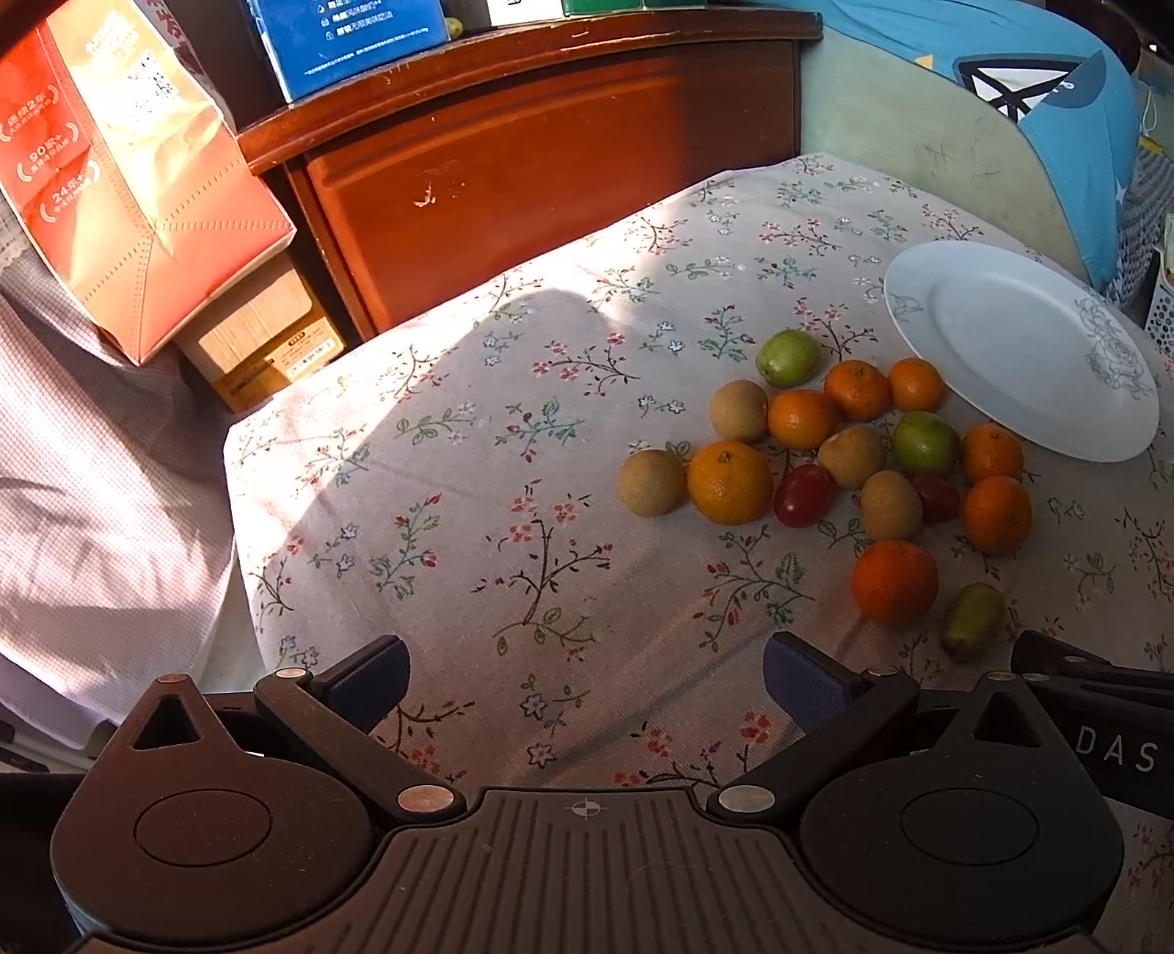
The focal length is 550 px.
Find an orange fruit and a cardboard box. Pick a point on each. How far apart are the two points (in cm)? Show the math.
Orange fruit: pixel (731, 485), depth ~ 20.0 cm
Cardboard box: pixel (266, 332), depth ~ 40.0 cm
Gap across the image ~ 36.2 cm
Depth gap = 40.0 - 20.0 = 20.0 cm
Total distance = sqrt(gap across the image**2 + depth gap**2) = sqrt(36.2**2 + 20.0**2) = 41.4 cm
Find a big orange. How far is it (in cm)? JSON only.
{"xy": [800, 419], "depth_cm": 21.7}
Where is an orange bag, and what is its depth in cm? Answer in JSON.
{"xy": [197, 216], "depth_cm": 26.6}
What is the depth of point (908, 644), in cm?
17.3
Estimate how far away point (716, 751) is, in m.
0.163
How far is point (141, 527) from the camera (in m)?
0.345
